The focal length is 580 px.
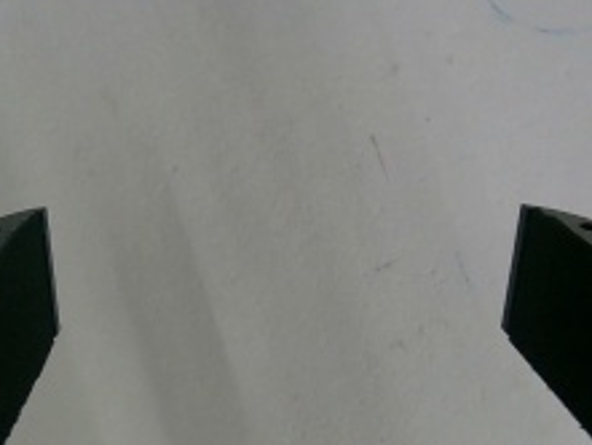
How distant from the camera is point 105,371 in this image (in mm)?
185

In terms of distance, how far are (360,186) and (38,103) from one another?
0.114m

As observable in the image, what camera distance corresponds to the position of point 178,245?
0.632 feet

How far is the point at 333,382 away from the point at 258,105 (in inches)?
3.89

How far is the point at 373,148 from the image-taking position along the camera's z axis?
213mm

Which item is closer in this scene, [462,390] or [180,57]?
[180,57]

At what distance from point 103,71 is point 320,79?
0.249 ft

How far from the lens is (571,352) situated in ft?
0.304

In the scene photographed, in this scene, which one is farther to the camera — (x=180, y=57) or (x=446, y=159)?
(x=446, y=159)

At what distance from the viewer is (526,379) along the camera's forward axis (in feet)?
0.738

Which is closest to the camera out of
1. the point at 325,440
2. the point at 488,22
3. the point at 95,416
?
the point at 95,416

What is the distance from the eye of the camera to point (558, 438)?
22.7 centimetres

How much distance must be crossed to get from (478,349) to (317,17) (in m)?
0.132

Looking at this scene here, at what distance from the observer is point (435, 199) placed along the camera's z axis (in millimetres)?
219

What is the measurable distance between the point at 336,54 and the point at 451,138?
0.171 ft

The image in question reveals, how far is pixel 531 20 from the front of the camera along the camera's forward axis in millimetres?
232

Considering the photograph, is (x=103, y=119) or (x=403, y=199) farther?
(x=403, y=199)

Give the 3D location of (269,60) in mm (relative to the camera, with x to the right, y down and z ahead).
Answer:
(-10, -57, 204)

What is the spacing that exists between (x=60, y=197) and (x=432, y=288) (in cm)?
13.3

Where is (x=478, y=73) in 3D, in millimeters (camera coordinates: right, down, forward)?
(67, -56, 225)

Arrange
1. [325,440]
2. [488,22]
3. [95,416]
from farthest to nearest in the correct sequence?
1. [488,22]
2. [325,440]
3. [95,416]

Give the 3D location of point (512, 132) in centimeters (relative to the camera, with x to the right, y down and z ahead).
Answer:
(8.0, -3.4, 22.8)

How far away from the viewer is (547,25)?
0.767 ft
